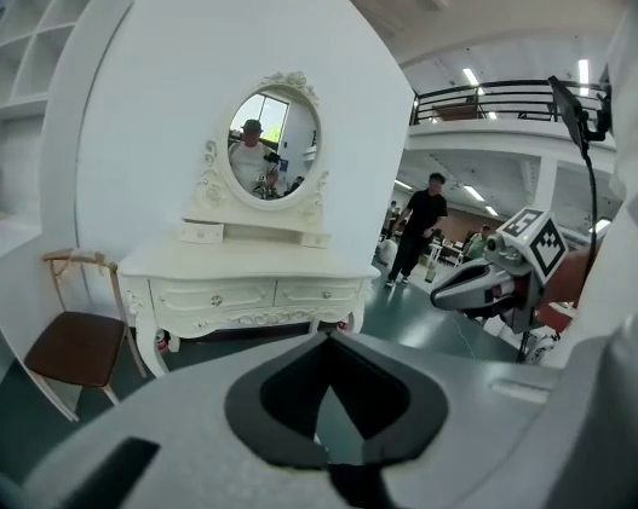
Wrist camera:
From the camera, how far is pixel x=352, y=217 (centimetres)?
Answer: 124.8cm
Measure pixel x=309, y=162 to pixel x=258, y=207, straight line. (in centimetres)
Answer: 39.5cm
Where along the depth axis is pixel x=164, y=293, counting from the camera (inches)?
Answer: 18.3in
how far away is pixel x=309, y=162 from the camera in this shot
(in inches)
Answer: 38.7in
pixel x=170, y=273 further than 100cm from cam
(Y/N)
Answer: N
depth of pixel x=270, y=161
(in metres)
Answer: 0.894m
